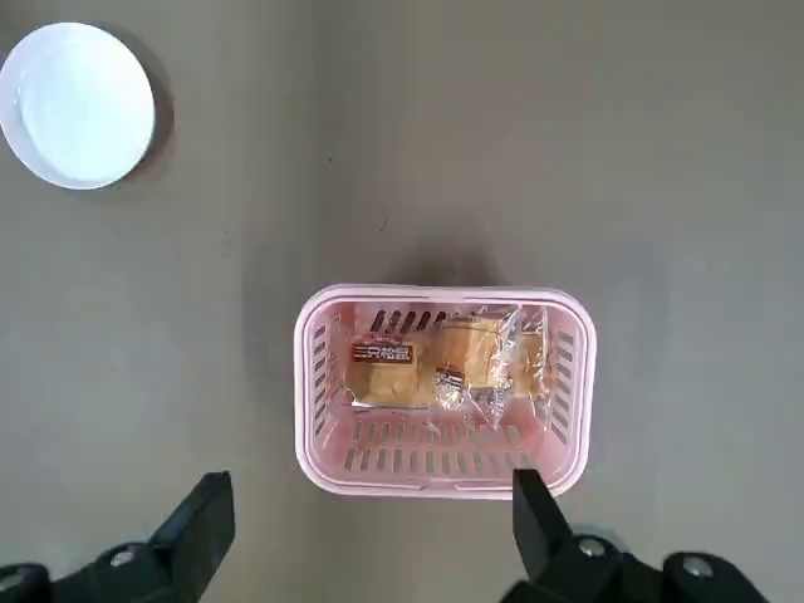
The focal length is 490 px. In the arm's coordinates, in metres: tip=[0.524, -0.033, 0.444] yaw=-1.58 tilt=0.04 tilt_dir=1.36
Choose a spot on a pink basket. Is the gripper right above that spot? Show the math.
Pink basket: at (353, 451)
Going straight down, the gripper lands at: (411, 309)
Error right in the picture: about -0.061 m
Error up in the picture: about -0.142 m
Picture right, in the arm's axes = (cos(yaw), sin(yaw)) = (cos(-1.58), sin(-1.58)) = (-0.009, -1.000)
Picture up, in the arm's axes = (-sin(yaw), cos(yaw)) = (1.000, -0.009)
Move = error right * picture right + error up * picture up = -0.061 * (-0.009, -1.000) + (-0.142) * (1.000, -0.009) = (-0.141, 0.062) m
Target = tip + move = (0.524, -0.033) + (-0.141, 0.062) = (0.383, 0.029) m
Distance to move = sqrt((-0.141)^2 + 0.062^2) = 0.154 m
Lined up (within 0.02 m)? 0.154 >= 0.02, so no
